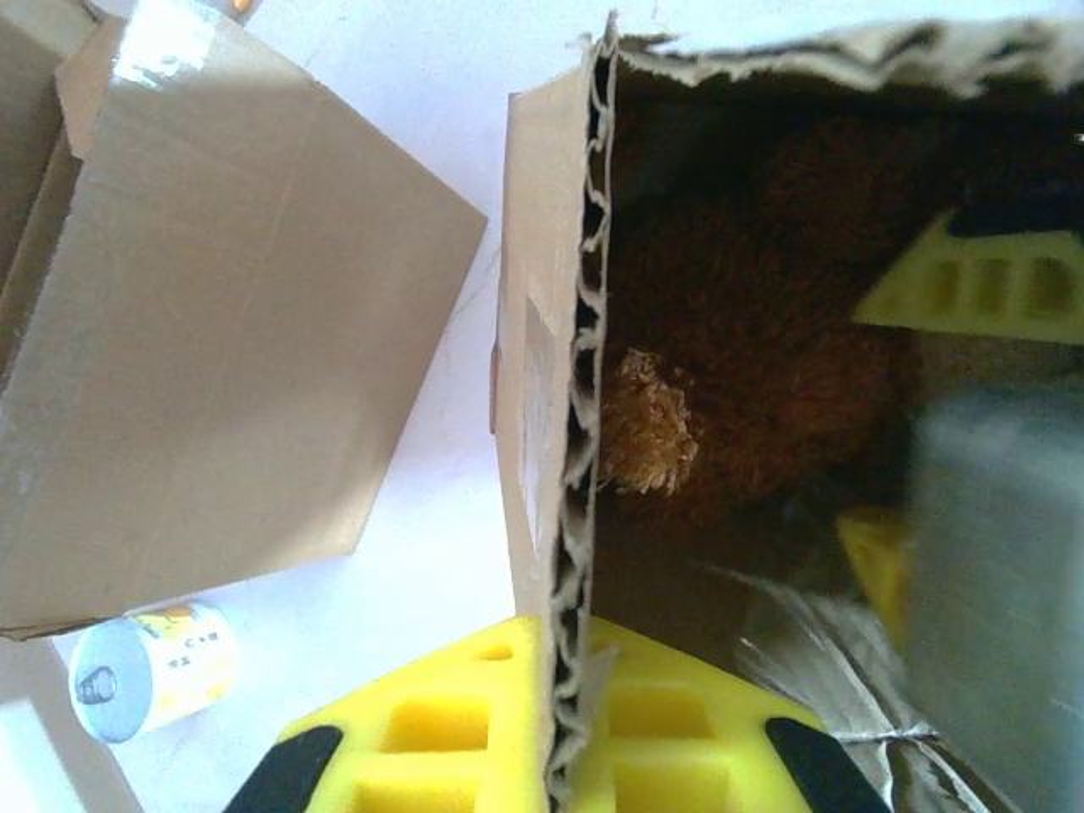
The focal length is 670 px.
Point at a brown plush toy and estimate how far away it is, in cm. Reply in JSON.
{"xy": [742, 380], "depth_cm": 18.7}
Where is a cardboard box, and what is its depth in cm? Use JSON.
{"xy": [234, 270], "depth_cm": 25.6}
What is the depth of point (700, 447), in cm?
18.8
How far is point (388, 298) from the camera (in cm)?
34.9
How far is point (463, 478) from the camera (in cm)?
40.4
